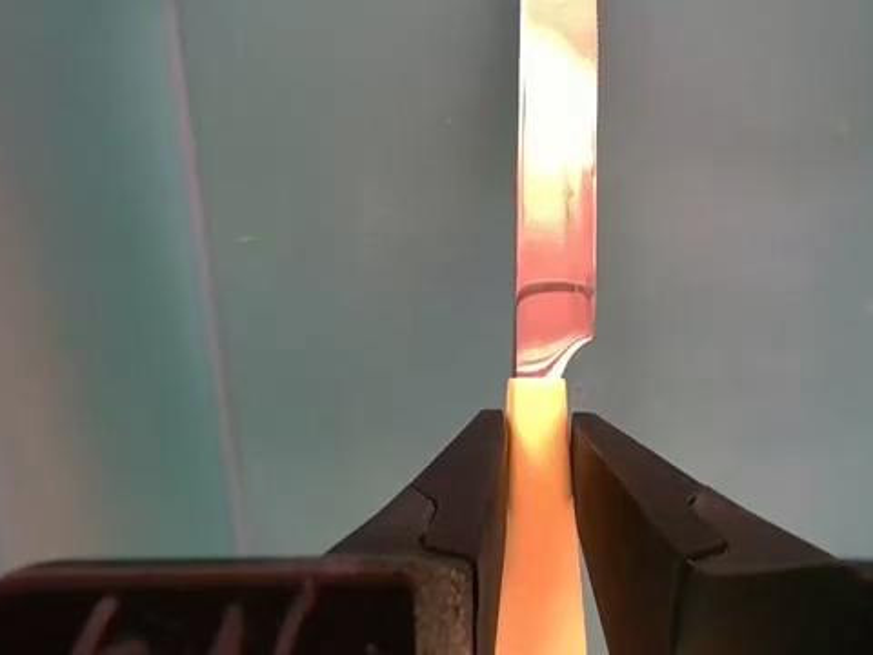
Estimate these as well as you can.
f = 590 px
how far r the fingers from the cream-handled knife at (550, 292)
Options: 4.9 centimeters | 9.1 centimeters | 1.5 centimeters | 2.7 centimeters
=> 2.7 centimeters
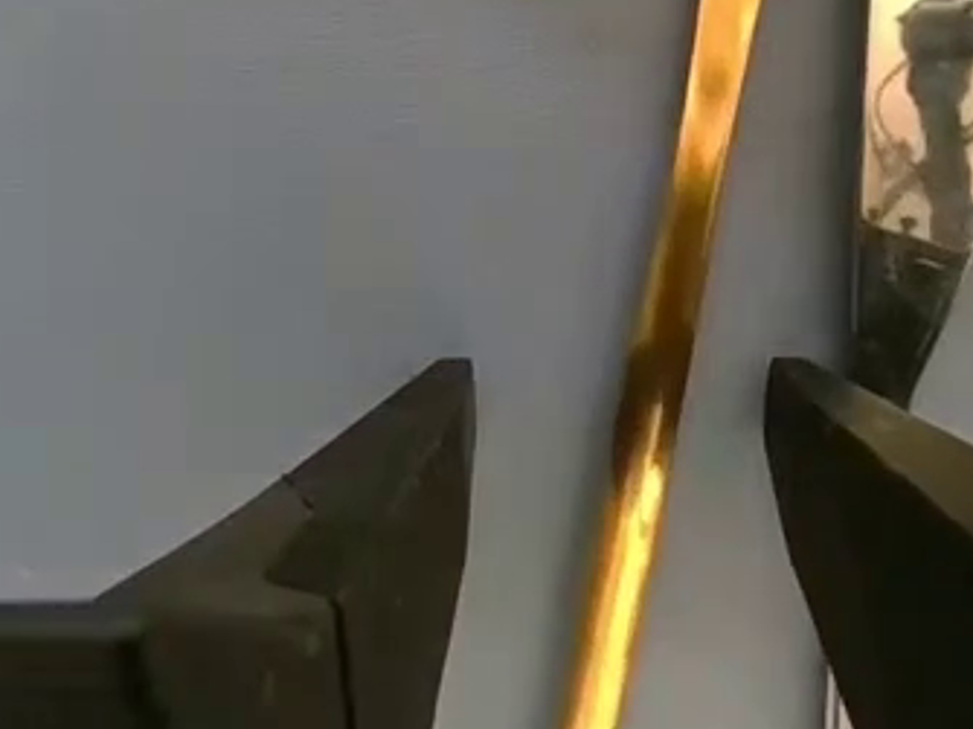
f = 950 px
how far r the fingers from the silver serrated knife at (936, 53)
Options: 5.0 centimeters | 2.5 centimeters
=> 5.0 centimeters
